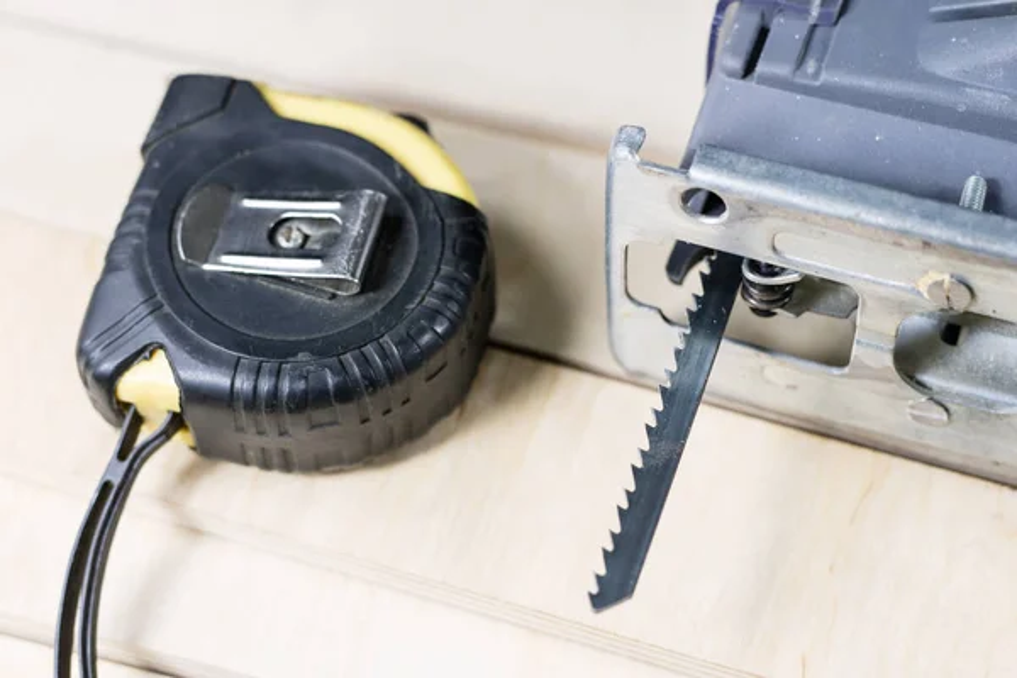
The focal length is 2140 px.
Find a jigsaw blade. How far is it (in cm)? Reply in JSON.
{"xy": [668, 433], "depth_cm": 39.8}
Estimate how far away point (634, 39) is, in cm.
49.1
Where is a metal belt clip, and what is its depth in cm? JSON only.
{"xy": [283, 236], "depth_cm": 42.6}
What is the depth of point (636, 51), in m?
0.490
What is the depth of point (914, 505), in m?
0.425
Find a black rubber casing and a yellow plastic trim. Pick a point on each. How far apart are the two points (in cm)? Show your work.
Black rubber casing: pixel (282, 331), depth ≈ 41.4 cm
Yellow plastic trim: pixel (380, 136), depth ≈ 44.0 cm
Offset in the image plane ≈ 4.4 cm
Depth offset = 44.0 - 41.4 = 2.6 cm
Distance = √(offset in the image plane² + depth offset²) = √(4.4² + 2.6²) = 5.1 cm
